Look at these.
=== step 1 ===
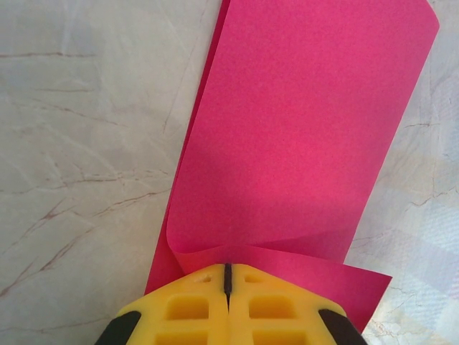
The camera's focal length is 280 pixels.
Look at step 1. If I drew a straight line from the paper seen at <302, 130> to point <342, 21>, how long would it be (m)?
0.037
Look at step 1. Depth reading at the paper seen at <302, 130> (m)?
0.095
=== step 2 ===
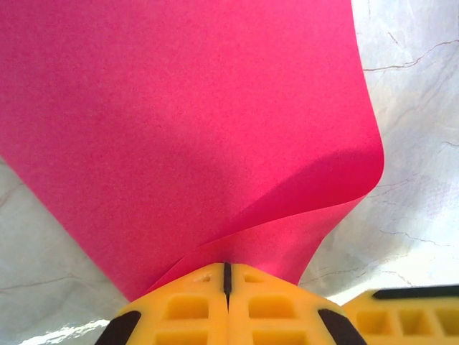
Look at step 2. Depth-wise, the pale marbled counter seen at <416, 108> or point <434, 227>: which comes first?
pale marbled counter seen at <416, 108>
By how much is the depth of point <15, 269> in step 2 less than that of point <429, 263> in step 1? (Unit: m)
0.151
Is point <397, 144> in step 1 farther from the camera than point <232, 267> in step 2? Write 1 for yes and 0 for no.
1
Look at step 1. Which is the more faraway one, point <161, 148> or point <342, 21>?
point <342, 21>
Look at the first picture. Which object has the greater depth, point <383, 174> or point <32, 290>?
point <383, 174>
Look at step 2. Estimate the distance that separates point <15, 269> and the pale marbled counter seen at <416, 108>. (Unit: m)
0.144
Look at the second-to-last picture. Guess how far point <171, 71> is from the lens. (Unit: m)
0.066
